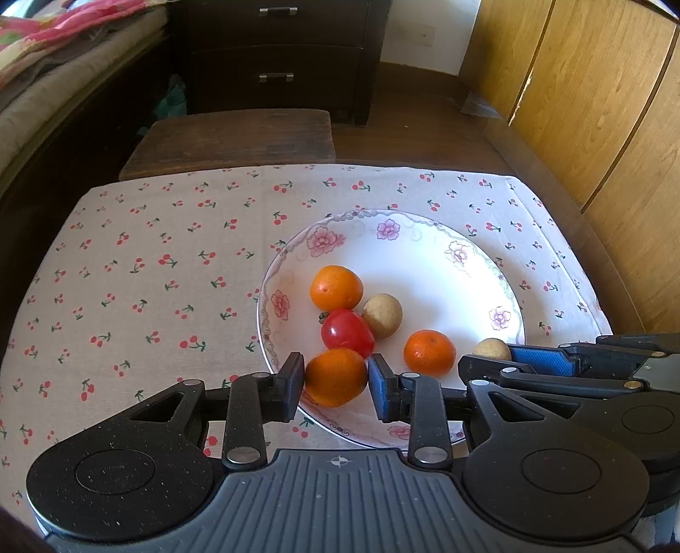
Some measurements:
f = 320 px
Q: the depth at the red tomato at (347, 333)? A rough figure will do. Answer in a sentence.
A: I'd say 19 centimeters.
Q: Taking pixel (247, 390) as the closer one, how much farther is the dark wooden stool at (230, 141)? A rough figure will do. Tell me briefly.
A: About 27 centimeters.
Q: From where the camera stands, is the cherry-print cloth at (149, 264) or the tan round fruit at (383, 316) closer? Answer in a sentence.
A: That's the tan round fruit.
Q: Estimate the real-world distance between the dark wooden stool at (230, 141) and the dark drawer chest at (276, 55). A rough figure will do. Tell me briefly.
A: Looks like 53 centimeters.
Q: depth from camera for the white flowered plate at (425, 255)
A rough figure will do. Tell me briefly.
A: About 26 centimeters.
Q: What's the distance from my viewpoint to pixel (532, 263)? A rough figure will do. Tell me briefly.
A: Around 29 centimeters.
